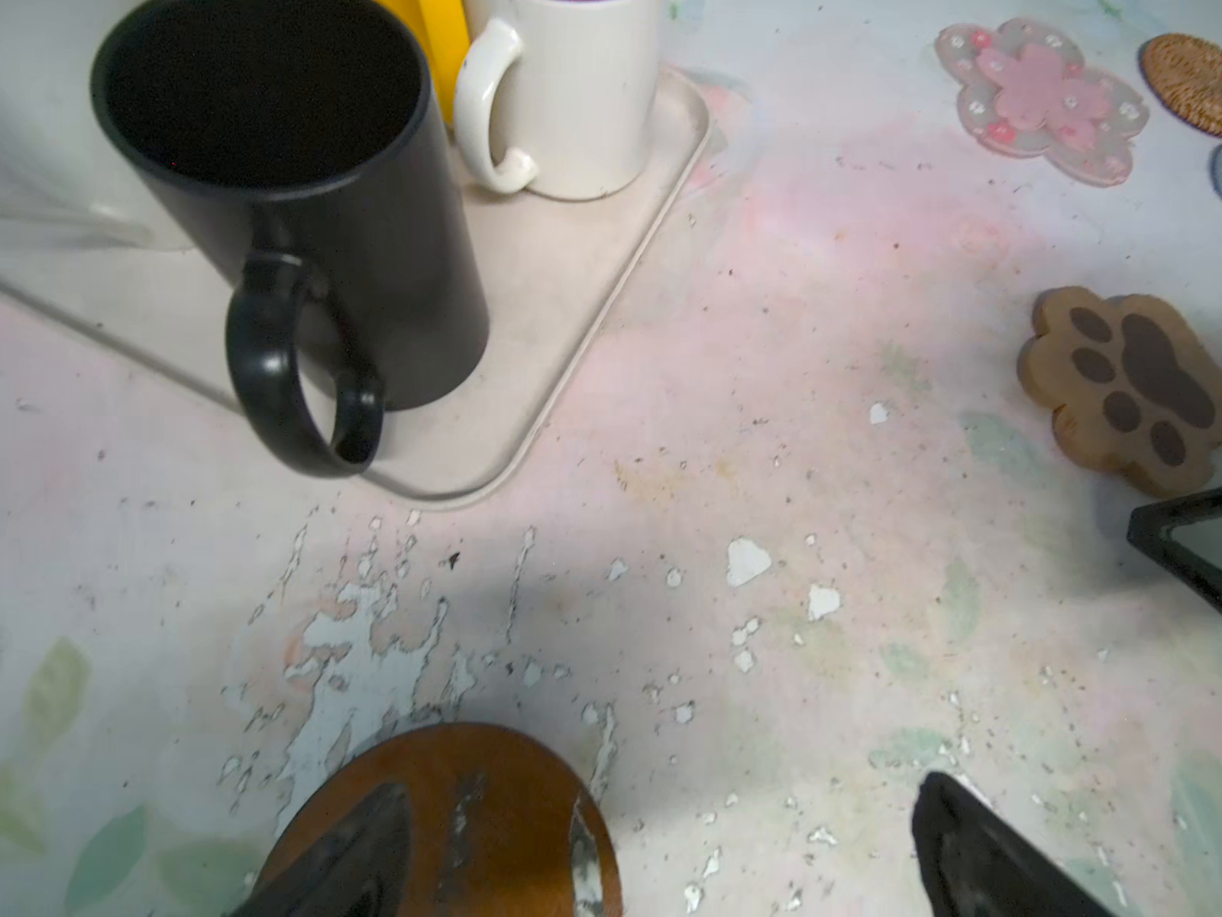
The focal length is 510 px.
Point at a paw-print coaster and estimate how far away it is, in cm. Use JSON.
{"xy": [1129, 390], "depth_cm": 27.6}
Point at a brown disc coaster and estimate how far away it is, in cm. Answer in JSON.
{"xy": [486, 818], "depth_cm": 16.5}
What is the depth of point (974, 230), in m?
0.303
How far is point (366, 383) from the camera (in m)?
0.186
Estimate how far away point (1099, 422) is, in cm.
26.5
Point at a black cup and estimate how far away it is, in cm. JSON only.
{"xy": [287, 198], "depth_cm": 12.3}
